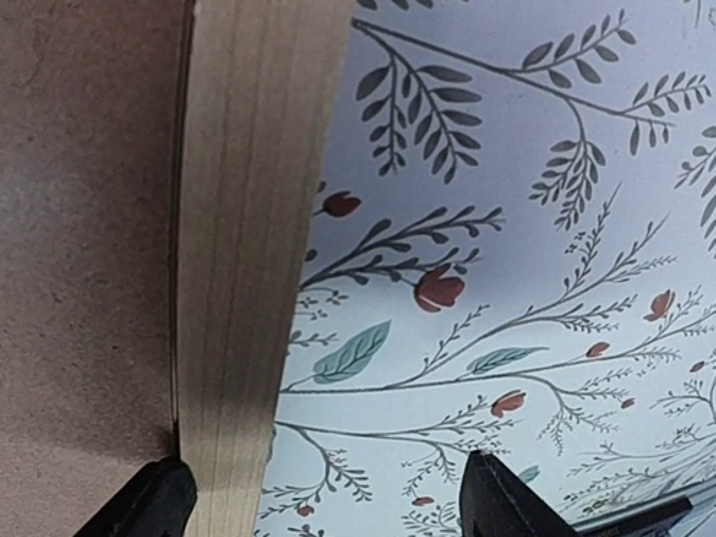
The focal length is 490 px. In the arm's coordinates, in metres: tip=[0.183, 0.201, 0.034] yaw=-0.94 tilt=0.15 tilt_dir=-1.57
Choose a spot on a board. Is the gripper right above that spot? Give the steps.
Board: at (9, 178)
Going straight down, the gripper lands at: (304, 386)
Offset right in the picture ≈ -0.044 m
Offset up in the picture ≈ 0.069 m
Picture right, in the arm's axes = (cos(yaw), sin(yaw)) = (cos(-0.94), sin(-0.94)) = (0.590, -0.808)
Picture up, in the arm's axes = (-sin(yaw), cos(yaw)) = (0.808, 0.590)
Move = offset right × picture right + offset up × picture up = -0.044 × (0.590, -0.808) + 0.069 × (0.808, 0.590) = (0.030, 0.076) m
Target = tip + move = (0.183, 0.201) + (0.030, 0.076) = (0.213, 0.277) m
Distance to move = √(0.030² + 0.076²) = 0.082 m
Lined up (within 0.02 m)? 0.082 ≥ 0.02, so no
